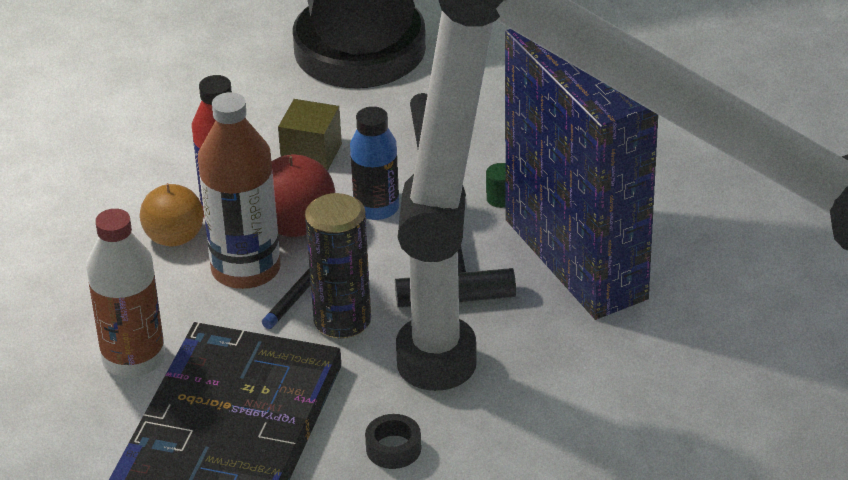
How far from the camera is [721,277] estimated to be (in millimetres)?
2064

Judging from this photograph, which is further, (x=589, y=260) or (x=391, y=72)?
(x=391, y=72)

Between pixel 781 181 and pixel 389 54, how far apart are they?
0.704 m

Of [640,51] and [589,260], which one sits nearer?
[640,51]

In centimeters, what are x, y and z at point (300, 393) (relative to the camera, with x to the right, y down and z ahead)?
(-10.8, 13.4, 192.9)

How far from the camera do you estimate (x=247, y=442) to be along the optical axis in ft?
6.182

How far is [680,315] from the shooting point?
79.75 inches

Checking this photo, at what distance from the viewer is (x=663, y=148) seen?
2217 mm

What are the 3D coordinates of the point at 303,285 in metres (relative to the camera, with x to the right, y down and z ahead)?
(-0.112, 0.042, 2.056)

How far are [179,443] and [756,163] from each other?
55.7 centimetres

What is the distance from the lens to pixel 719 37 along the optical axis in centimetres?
236.2

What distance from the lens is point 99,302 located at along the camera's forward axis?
1.932 m

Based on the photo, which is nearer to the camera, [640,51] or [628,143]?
[640,51]

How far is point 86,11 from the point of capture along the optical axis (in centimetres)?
243.2

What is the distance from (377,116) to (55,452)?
444 mm

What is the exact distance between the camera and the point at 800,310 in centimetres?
202.6

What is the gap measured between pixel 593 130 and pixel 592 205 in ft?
0.268
